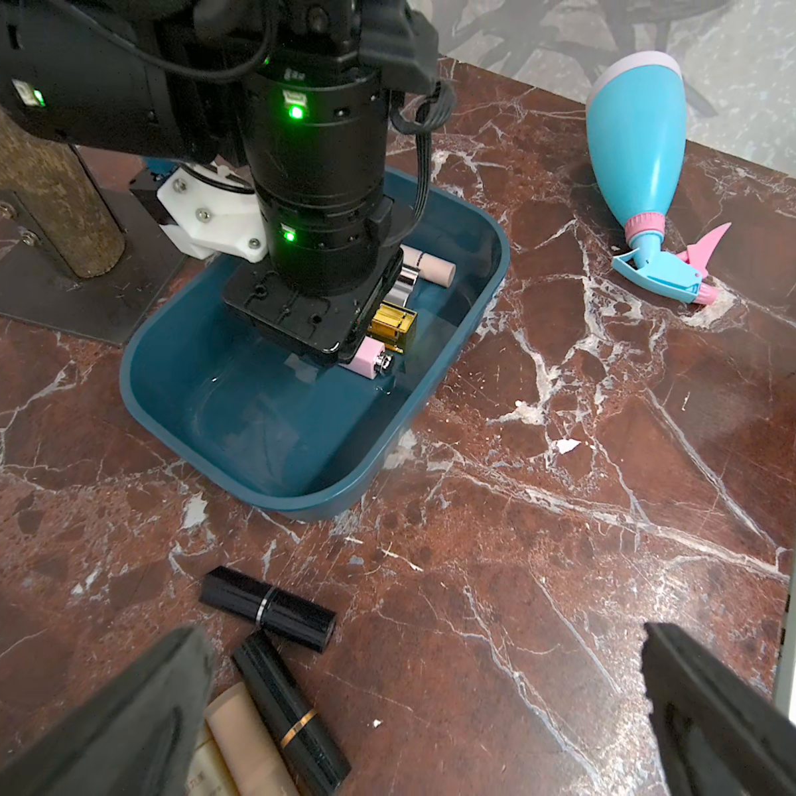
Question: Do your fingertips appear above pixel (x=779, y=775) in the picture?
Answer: yes

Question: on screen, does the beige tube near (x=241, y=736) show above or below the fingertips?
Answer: below

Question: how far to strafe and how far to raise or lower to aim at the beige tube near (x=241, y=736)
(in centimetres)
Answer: 8.7 centimeters left, 14.7 centimeters down

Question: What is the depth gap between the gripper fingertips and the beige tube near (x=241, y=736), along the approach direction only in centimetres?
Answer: 6.0 centimeters

